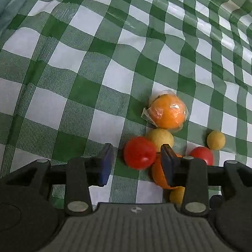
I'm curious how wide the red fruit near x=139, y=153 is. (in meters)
roughly 0.031 m
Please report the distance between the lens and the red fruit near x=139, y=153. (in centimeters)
roughly 17.8 cm
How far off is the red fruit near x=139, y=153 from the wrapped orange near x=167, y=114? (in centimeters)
roughly 5.0 cm
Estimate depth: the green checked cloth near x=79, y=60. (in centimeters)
roughly 20.0 cm
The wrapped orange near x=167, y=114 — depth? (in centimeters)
roughly 20.1 cm
